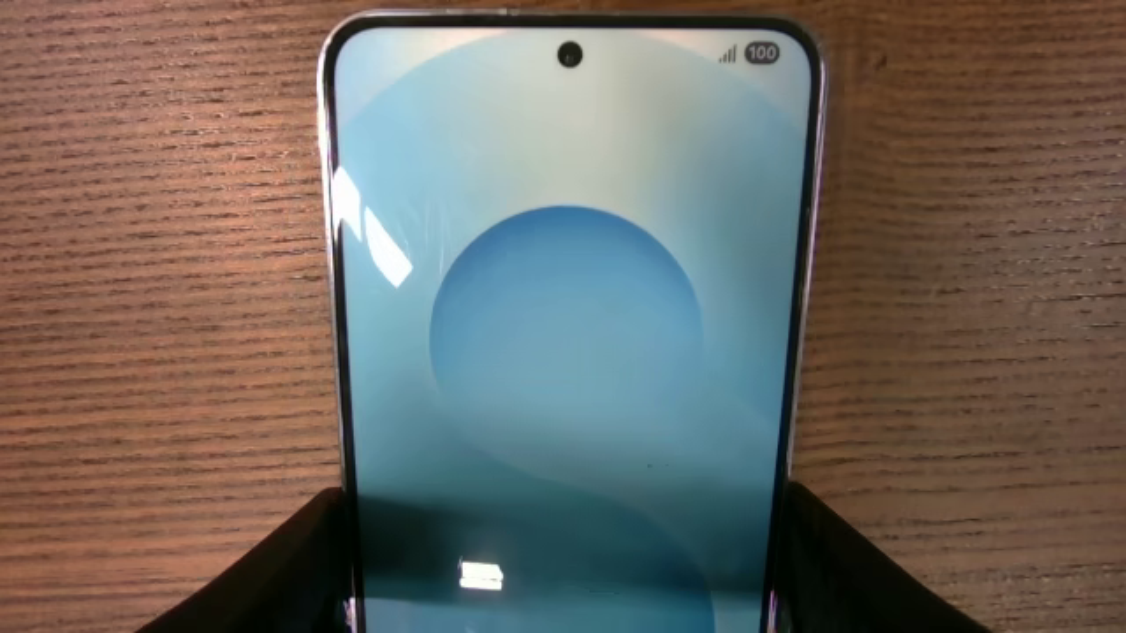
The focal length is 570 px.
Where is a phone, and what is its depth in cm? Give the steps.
Location: (569, 155)
Endpoints: (335, 321), (801, 321)
Size in pixels = 801 − 335 = 466 px
Actual size ≈ 6.6 cm
Depth = focal length × actual size ÷ size in pixels = 570 × 6.6 ÷ 466 = 8.1 cm
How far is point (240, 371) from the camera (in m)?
0.096
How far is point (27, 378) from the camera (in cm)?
9.6
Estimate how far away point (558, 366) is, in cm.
7.9
